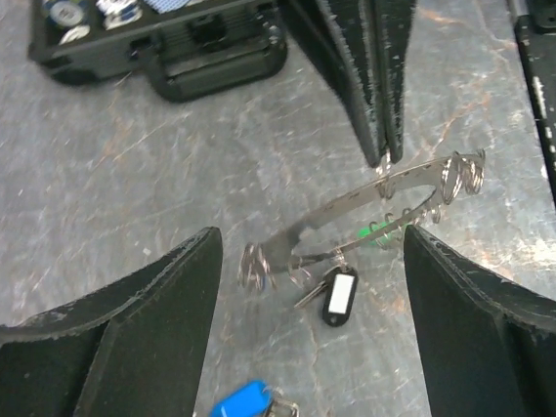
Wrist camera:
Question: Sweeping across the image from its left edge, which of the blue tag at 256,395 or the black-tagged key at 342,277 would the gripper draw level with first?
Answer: The blue tag

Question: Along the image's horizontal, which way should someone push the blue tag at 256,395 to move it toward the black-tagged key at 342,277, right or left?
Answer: Right

